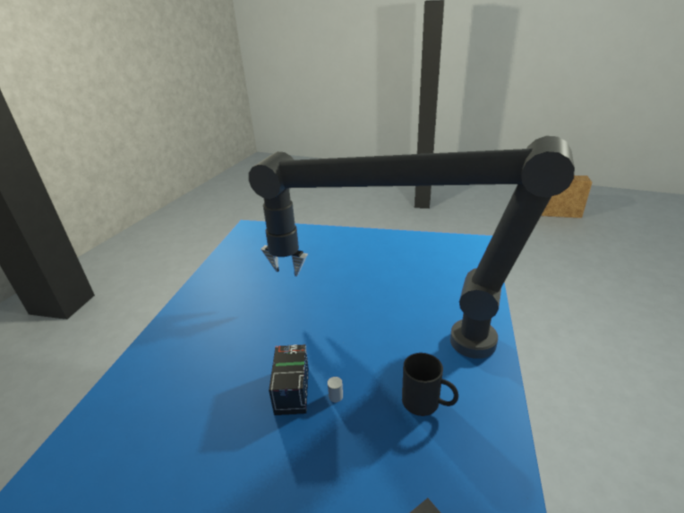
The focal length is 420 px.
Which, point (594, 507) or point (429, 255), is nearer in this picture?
point (429, 255)

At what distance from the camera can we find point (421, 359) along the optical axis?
840 mm

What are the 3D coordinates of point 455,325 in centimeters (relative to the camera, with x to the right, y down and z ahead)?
(26.7, 16.2, 98.4)

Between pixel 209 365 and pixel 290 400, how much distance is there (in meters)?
0.253

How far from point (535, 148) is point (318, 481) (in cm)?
67.9

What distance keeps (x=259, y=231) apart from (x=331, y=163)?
70.1 cm

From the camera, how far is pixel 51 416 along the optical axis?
191.6 centimetres

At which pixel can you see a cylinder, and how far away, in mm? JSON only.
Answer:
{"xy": [335, 389], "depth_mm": 839}

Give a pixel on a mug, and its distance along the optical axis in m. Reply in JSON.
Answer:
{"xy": [424, 392], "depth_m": 0.785}

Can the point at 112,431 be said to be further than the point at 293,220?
No

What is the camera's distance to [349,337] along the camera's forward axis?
101.6cm

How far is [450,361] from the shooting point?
3.075 feet

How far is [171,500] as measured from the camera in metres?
0.709

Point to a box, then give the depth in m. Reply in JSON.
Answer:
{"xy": [289, 380], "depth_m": 0.818}

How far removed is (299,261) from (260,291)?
0.677 ft

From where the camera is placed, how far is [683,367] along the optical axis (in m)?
1.970

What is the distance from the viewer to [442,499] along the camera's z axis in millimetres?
689

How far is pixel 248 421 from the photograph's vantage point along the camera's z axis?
0.833 meters

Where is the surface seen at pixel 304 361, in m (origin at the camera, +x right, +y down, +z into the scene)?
(-0.076, 0.216, 0.864)
